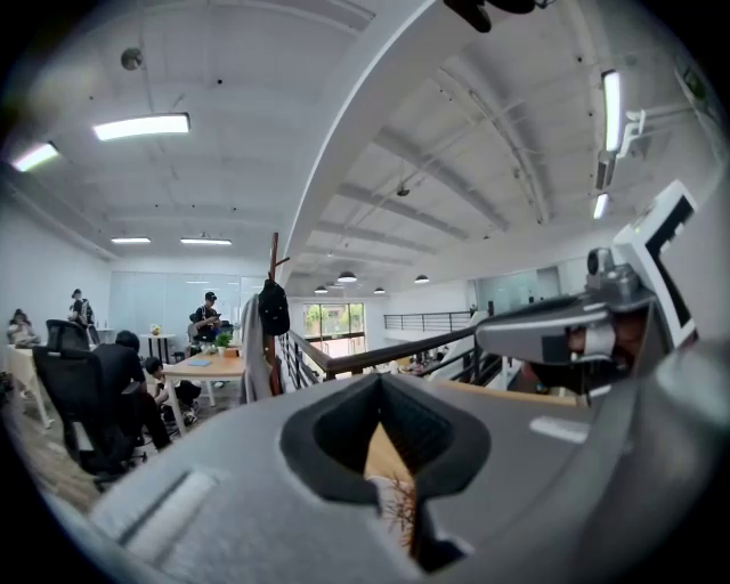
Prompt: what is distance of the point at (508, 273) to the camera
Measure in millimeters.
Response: 4654 mm

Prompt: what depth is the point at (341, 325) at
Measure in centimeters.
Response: 605.0 cm

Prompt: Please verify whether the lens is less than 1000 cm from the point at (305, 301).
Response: yes

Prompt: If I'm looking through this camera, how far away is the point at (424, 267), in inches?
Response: 254.5 in

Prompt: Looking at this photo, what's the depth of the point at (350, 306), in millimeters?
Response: 6265 mm

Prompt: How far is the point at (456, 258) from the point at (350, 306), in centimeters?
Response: 423.3 cm

